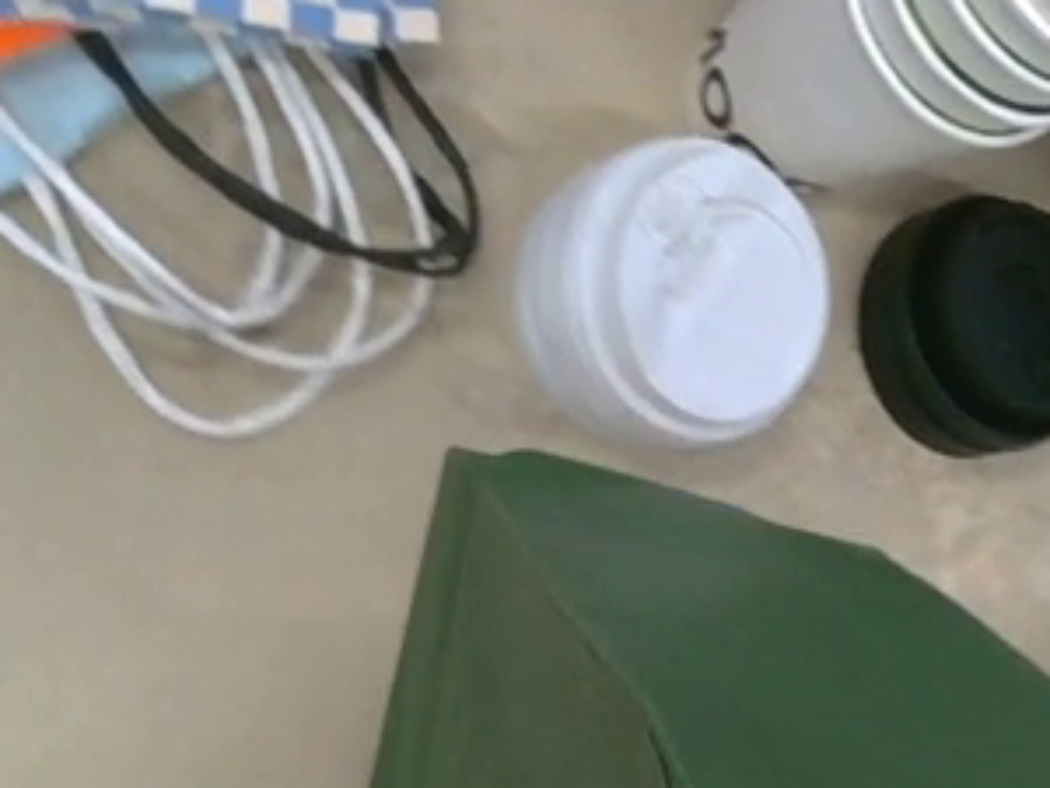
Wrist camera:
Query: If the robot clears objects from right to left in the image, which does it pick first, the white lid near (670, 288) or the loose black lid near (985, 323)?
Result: the loose black lid
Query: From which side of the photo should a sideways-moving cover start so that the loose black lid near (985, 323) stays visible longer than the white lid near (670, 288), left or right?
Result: left
